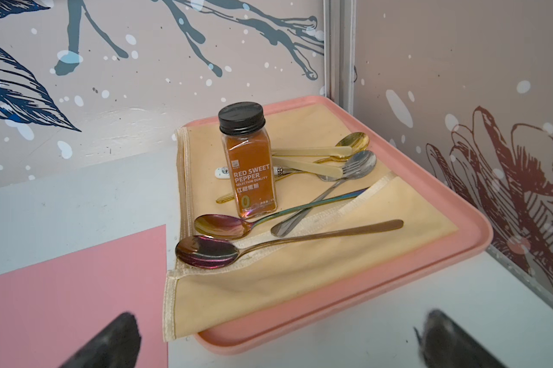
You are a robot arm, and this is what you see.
Operator: Is the jar narrower than 25 mm or not? (Y/N)
Robot: N
Operator: Up or down in the image: which way must the pink tray seen at column 232, row 338 move to reach the jar?
Robot: Up
